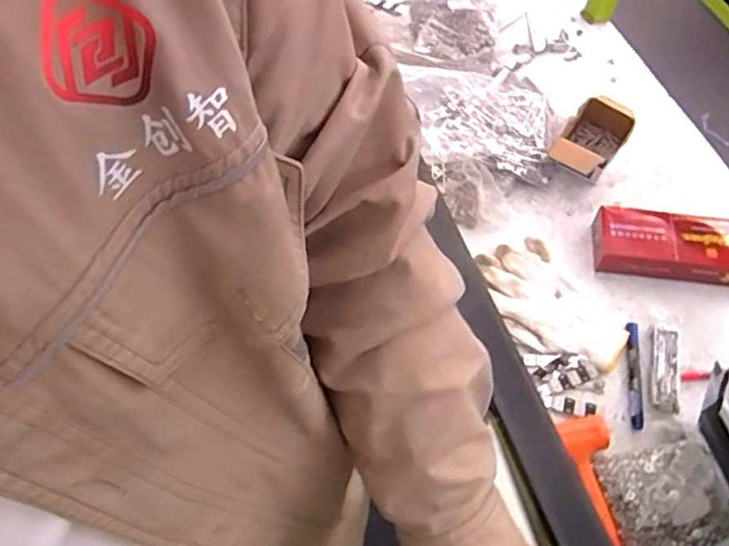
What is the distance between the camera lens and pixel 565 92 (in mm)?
1044

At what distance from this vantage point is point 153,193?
0.720ft

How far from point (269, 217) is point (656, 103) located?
1015 millimetres

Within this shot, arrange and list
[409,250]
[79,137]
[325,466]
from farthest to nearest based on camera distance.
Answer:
[325,466] → [409,250] → [79,137]

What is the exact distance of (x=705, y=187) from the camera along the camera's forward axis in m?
0.925

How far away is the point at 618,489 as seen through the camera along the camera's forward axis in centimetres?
69.2

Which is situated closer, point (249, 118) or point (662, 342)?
point (249, 118)

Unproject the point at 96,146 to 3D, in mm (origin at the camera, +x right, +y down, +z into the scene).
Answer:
(-85, -40, 199)

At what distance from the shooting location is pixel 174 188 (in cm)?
21.9

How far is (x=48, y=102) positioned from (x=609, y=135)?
3.152ft

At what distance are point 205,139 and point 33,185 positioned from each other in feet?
0.171

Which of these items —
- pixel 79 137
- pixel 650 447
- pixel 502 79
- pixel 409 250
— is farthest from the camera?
pixel 502 79

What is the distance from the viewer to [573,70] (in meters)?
1.083

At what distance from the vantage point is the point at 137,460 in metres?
0.270

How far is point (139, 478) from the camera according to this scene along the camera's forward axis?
10.83 inches

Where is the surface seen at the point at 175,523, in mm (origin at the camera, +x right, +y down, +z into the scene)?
(-91, 121, 301)

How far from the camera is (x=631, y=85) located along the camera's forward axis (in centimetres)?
106.1

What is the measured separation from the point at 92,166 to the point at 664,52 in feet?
7.169

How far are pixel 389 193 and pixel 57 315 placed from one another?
0.510ft

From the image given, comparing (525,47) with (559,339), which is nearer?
(559,339)

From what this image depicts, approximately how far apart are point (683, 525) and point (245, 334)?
61.8 centimetres

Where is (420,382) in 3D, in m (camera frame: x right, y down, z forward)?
(0.032, 0.062, 0.344)

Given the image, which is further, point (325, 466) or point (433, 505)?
point (325, 466)
